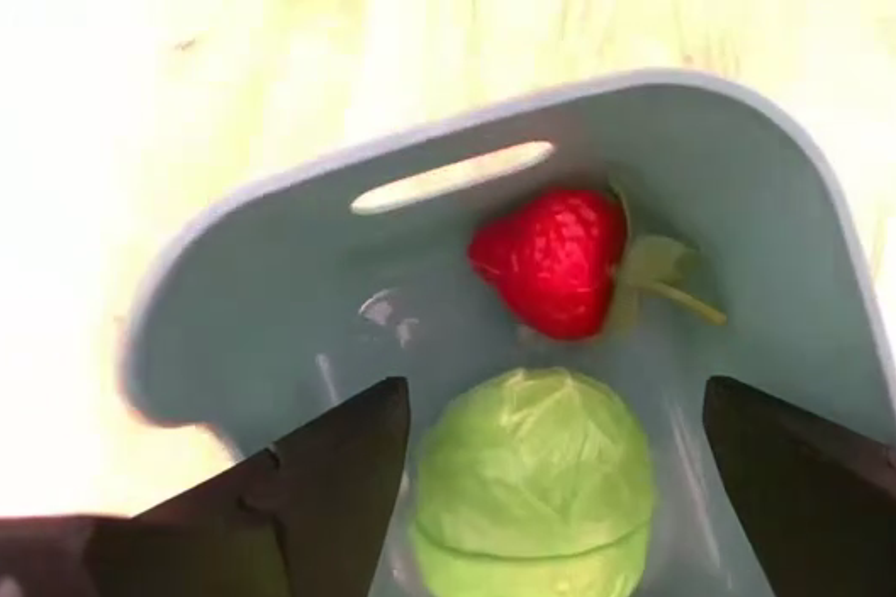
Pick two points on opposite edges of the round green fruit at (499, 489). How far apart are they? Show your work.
Physical span ~ 4.4 cm
Edge pixels: (414, 489), (654, 489)
Apparent span = 654 - 414 = 240 px
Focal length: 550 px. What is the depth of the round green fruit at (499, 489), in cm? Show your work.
Depth = focal length * physical span / apparent span = 550 * 4.4 / 240 = 10.1 cm
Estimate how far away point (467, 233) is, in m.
0.123
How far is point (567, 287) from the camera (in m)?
0.109
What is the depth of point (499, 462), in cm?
9.3
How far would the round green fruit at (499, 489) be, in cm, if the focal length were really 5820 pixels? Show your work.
Depth = focal length * physical span / apparent span = 5820 * 4.4 / 240 = 106.7 cm
